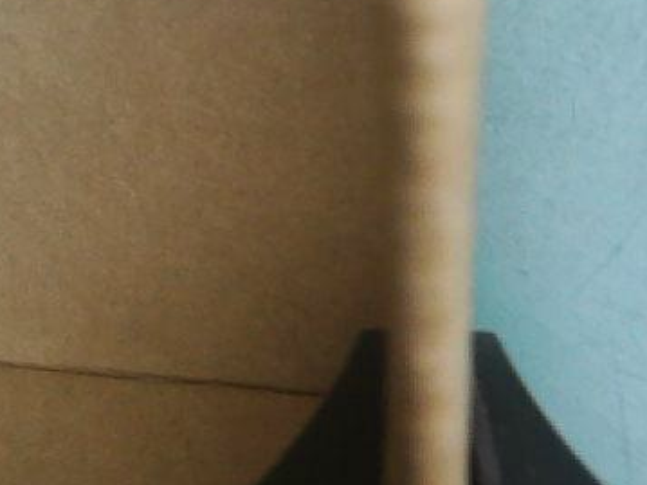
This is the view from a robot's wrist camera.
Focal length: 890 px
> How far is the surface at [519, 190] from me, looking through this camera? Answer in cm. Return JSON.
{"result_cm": 33.9}
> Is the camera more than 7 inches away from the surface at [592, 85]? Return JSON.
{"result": true}
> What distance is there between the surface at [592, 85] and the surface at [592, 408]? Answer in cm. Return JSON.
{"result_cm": 12.3}
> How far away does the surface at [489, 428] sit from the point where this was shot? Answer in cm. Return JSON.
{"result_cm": 9.3}
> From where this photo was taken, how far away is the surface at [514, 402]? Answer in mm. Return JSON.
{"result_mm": 98}
